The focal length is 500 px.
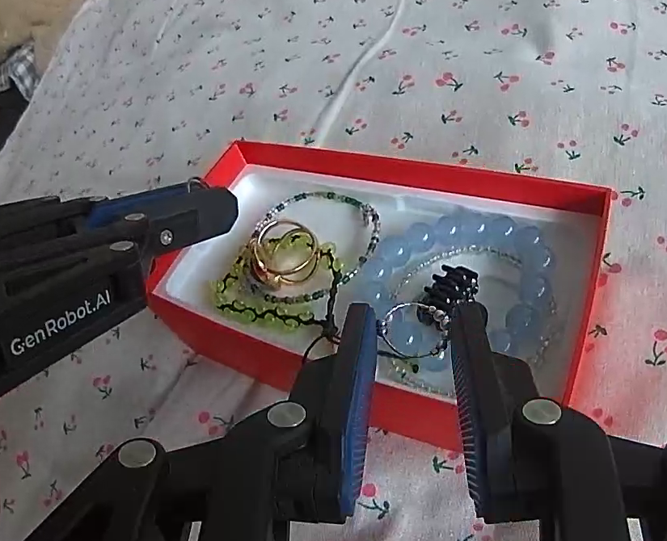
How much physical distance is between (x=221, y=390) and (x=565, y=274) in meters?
0.160

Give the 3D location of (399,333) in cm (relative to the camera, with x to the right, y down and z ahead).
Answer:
(2.2, 2.2, 16.7)

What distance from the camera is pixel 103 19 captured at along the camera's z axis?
24.81 inches

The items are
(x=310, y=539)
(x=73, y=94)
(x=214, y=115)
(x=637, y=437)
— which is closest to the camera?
(x=637, y=437)

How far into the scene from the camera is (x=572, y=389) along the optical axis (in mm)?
122

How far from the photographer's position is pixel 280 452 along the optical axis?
7.8 cm

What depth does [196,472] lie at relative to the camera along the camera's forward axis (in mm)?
78

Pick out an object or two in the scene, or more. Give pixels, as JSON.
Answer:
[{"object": "small silver ring", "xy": [403, 322]}]

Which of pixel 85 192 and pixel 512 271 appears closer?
pixel 512 271

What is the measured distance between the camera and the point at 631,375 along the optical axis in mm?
164

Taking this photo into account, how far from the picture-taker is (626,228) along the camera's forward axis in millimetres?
199

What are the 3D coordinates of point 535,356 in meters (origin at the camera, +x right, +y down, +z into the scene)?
(0.063, 0.029, 0.148)

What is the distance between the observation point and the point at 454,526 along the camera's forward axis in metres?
0.161

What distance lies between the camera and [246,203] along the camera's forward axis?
0.789 feet

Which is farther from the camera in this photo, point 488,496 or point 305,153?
point 305,153

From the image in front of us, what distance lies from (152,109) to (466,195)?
325 mm

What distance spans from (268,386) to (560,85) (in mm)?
225

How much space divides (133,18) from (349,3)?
0.350 metres
